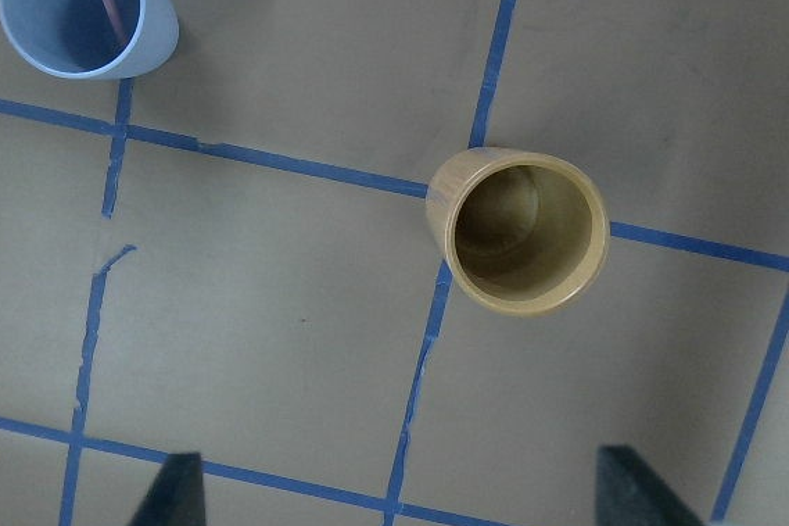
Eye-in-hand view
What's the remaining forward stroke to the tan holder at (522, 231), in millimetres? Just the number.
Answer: 275
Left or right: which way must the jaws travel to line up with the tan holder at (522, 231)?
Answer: right
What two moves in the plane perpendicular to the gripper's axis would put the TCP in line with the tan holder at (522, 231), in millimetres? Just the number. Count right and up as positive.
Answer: 103, 27
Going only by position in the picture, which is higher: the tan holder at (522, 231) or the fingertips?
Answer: the tan holder at (522, 231)
